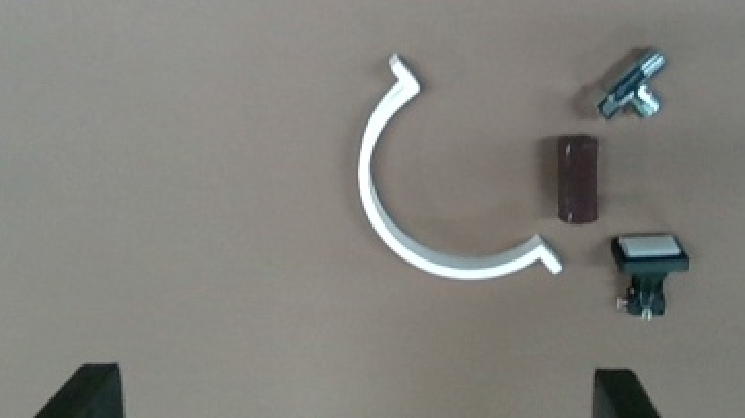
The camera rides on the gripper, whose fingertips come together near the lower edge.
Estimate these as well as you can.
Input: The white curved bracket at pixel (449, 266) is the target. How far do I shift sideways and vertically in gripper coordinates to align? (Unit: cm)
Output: Right 4.1 cm, down 9.0 cm
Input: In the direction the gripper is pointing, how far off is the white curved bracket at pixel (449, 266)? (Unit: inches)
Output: About 16.7 in
